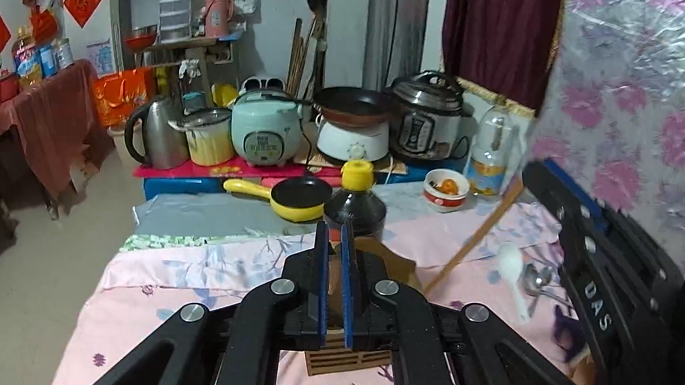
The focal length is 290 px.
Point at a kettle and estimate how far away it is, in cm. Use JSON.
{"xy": [166, 150], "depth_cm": 80.8}
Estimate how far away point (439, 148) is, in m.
0.887
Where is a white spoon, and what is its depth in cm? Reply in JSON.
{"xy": [510, 256], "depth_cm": 48.3}
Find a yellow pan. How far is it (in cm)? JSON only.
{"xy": [292, 197], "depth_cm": 67.2}
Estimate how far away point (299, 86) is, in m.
2.246
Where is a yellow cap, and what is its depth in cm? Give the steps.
Pixel: (355, 171)
Edges: (342, 175), (373, 175)
Size in the image = 373 - 342 = 31 px
Real size: about 3.4 cm
Distance from the camera = focal length * real size / size in the image = 290 * 3.4 / 31 = 31.8 cm
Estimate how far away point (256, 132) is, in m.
0.779
